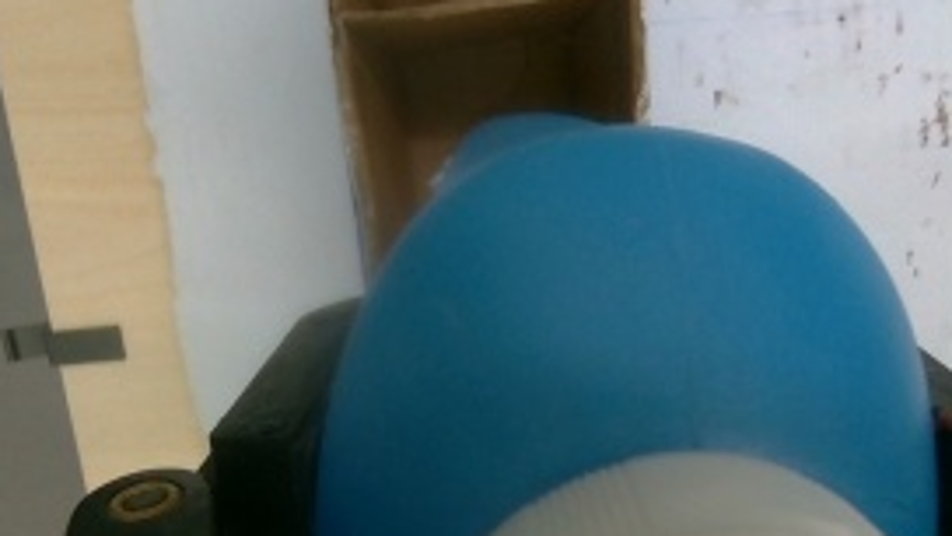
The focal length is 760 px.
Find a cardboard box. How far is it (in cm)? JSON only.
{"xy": [477, 8], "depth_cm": 24.4}
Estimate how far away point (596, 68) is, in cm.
31.0
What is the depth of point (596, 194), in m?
0.079
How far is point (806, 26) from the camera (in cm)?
40.2
